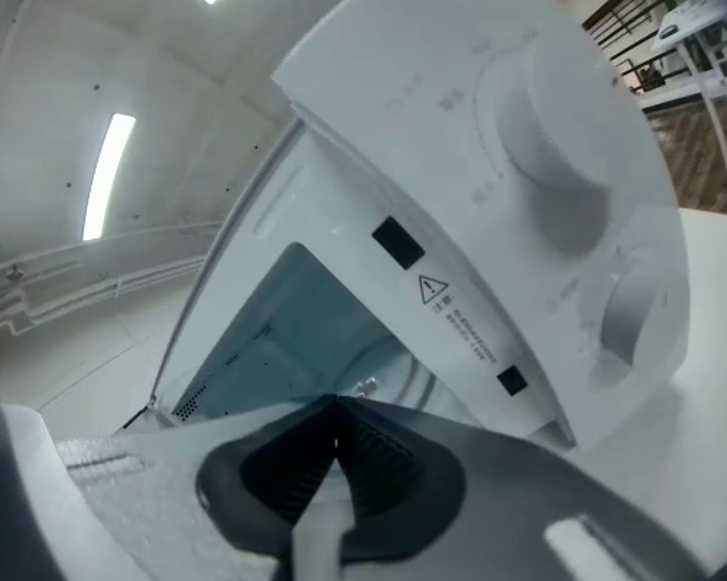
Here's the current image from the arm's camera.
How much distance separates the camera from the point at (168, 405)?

roughly 16.8cm

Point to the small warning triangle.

(432, 288)

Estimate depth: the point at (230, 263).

roughly 9.9cm

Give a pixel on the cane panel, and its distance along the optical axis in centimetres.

not in this picture

